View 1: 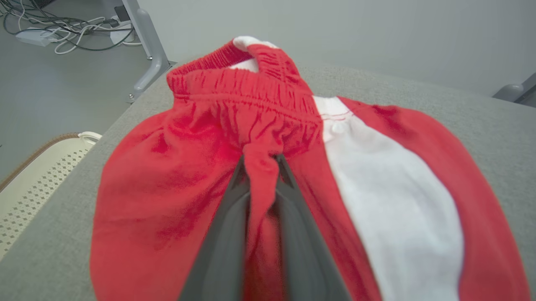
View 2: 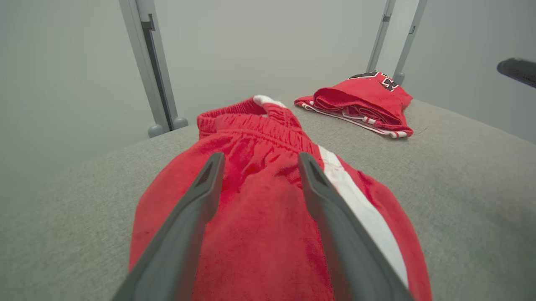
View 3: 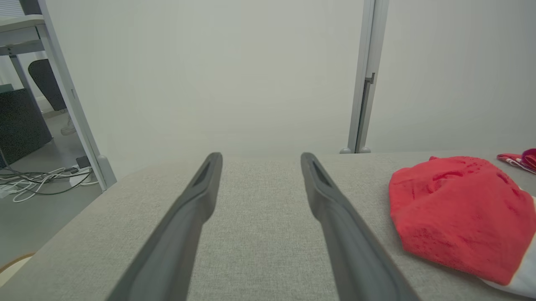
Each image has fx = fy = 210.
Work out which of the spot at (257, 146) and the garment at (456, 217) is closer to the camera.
garment at (456, 217)
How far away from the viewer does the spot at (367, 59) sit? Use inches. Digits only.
24.7
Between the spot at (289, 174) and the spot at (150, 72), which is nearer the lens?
spot at (289, 174)
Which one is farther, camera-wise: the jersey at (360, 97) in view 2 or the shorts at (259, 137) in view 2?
jersey
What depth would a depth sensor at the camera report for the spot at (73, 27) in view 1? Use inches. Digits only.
36.2
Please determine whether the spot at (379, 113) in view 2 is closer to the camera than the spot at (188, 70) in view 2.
yes
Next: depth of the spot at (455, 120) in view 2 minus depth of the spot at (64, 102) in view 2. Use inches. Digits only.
-2.4
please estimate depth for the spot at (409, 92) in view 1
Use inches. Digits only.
8.2
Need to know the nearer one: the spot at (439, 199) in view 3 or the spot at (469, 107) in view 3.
spot at (439, 199) in view 3
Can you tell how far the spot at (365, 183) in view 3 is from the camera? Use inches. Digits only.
13.5
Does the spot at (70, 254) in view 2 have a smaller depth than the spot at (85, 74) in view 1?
yes
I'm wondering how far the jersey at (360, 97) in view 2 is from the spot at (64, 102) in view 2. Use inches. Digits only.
22.4
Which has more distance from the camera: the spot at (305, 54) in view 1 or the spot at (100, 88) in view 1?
spot at (100, 88) in view 1
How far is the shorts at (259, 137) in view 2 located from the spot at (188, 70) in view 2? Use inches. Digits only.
19.3
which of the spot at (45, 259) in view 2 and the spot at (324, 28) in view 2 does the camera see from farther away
spot at (324, 28) in view 2
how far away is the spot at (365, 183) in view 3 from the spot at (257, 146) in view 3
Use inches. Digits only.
18.3
